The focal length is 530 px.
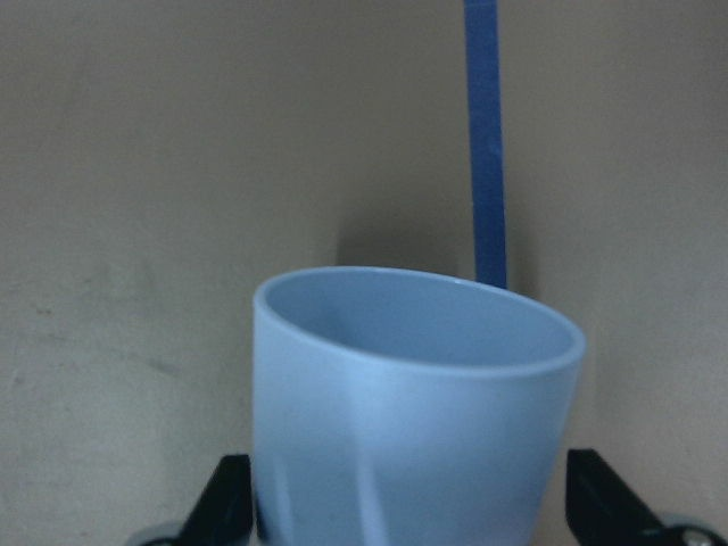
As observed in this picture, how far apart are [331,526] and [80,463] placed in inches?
4.31

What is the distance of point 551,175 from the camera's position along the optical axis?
16.6 centimetres

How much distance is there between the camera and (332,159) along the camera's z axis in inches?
6.48

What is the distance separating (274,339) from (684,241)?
5.26 inches

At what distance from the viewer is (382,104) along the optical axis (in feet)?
0.533

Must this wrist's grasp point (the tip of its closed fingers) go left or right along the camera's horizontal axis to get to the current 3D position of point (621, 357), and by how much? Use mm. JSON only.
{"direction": "right", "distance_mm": 72}

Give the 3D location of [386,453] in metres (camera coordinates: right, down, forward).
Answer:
(0.004, 0.036, 0.107)

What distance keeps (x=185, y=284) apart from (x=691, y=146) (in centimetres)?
16.5

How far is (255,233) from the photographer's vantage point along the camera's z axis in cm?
16.7

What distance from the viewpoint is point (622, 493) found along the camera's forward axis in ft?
0.394

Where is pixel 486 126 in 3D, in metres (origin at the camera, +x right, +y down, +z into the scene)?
(0.038, -0.046, 0.164)

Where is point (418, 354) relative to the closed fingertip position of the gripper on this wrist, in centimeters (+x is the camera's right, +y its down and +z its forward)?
(0.4, -3.3, 0.4)

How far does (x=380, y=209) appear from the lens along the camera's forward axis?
16.7cm

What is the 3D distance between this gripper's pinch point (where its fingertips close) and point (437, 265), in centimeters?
6.2

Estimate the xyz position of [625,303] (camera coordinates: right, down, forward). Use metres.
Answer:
(0.084, 0.009, 0.172)

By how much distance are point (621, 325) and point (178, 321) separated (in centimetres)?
14.4

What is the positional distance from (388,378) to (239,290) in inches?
3.12

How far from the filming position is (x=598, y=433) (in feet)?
0.582

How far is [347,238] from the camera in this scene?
0.551ft

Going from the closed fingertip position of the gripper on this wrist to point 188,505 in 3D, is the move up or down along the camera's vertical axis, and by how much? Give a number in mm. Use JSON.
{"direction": "down", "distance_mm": 21}

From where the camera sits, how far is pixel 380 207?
167 millimetres

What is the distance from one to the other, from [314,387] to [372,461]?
1.9 centimetres
